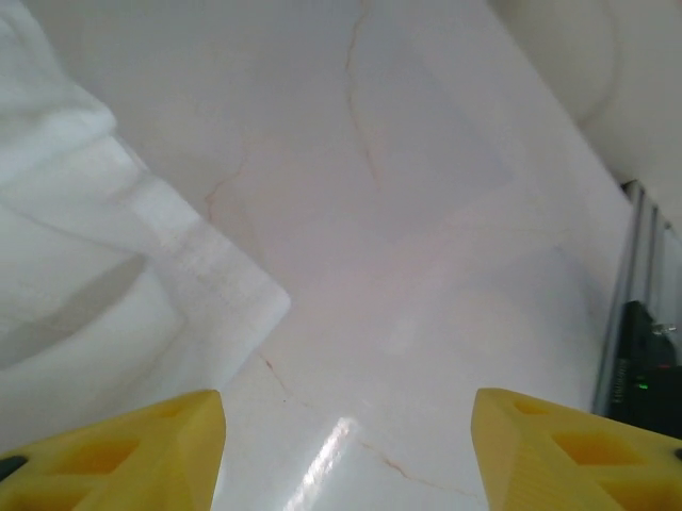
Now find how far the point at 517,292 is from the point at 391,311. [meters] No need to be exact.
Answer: 0.12m
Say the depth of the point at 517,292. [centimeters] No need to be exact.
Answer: 29cm
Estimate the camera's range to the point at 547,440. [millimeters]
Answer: 68mm
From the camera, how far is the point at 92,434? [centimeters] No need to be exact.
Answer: 7cm
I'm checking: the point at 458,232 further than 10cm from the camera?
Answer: yes
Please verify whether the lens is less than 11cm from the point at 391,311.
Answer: no
